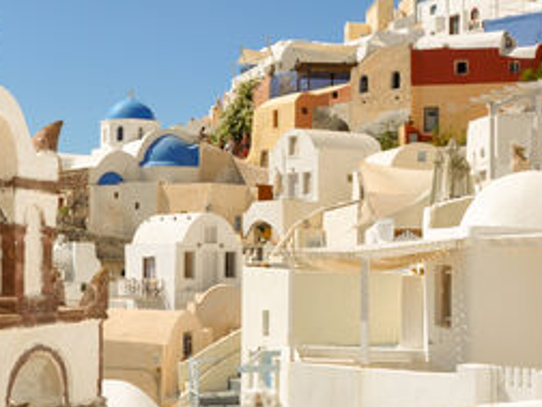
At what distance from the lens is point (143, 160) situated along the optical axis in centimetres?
5061

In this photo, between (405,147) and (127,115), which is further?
(127,115)

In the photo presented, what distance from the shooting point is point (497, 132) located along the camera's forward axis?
29.5 meters

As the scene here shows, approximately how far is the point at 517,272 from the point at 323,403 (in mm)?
4385

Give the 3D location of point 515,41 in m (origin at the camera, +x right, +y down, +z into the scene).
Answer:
(12.37, -8.18, 50.36)

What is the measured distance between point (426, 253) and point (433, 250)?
0.92ft

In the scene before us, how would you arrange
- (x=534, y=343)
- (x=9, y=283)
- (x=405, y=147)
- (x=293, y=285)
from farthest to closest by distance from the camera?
(x=405, y=147) → (x=293, y=285) → (x=534, y=343) → (x=9, y=283)

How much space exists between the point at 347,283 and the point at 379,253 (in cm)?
658

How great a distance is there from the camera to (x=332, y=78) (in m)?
60.5

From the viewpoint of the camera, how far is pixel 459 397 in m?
16.2

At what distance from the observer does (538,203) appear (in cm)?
1903

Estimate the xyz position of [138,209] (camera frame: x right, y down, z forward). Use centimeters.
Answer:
(-633, 31, 4710)

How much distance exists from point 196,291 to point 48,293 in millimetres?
27548

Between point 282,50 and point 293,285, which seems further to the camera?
point 282,50

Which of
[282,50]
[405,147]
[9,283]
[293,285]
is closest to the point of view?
[9,283]

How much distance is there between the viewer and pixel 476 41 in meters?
45.6

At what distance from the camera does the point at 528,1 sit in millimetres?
56110

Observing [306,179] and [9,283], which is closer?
[9,283]

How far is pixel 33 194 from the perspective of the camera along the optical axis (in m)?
10.6

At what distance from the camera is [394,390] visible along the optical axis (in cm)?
1745

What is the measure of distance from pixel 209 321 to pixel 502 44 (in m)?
21.6

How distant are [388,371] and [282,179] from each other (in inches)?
1072

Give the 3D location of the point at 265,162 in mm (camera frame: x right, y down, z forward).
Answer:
(-291, -2170, 52455)
